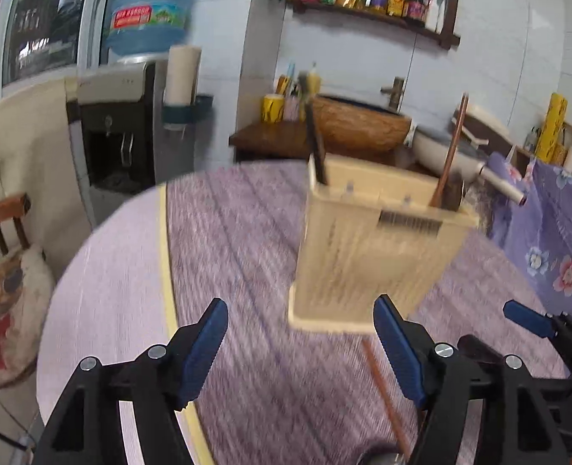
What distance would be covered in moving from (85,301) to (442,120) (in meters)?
1.34

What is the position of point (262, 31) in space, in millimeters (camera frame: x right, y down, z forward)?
(-97, -719, 727)

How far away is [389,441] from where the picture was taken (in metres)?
0.15

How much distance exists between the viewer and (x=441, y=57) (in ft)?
2.62

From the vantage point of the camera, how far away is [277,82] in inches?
40.44

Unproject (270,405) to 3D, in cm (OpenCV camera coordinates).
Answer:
(-1.5, 14.4, 18.1)

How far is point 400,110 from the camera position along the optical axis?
0.99 m

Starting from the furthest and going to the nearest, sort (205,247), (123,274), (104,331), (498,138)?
(498,138) > (205,247) > (123,274) > (104,331)

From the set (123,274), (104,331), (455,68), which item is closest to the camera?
(104,331)

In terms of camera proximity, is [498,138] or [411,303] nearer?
[411,303]

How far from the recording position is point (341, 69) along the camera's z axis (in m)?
0.95

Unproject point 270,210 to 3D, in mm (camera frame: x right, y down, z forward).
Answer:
(-26, -37, 425)

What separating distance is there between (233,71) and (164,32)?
268 millimetres

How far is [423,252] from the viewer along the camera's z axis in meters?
0.18

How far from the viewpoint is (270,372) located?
0.684ft

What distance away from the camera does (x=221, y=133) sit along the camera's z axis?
2.743ft

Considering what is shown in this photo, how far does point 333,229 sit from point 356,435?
17.4cm

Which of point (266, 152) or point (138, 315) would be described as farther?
point (266, 152)

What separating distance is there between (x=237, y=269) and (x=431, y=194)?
23.2cm

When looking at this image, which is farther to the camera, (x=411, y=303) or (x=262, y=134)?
(x=262, y=134)

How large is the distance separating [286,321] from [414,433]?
174 millimetres

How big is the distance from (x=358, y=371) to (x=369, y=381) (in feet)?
0.05

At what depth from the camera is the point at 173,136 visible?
2.232 feet
